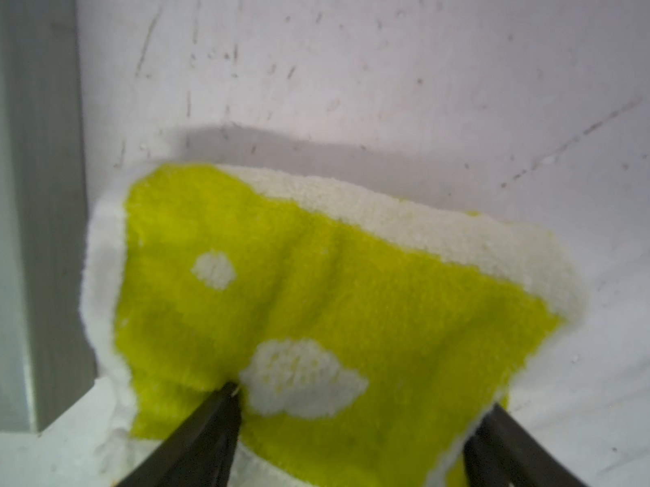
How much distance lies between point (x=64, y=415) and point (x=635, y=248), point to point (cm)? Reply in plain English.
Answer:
approx 22.5 cm
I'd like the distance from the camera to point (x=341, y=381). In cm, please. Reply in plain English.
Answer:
I'd estimate 8.2 cm.
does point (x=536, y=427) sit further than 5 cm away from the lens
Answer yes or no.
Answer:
Yes.
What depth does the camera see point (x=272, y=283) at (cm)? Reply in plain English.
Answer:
Point (x=272, y=283) sits about 8.1 cm away.
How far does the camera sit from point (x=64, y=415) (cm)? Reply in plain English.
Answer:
Approximately 11.1 cm.
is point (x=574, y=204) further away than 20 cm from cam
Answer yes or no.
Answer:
No.
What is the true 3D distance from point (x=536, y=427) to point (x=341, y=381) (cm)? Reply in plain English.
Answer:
Looks like 9.8 cm.
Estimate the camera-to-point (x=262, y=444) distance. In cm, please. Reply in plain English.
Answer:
Roughly 9.0 cm.
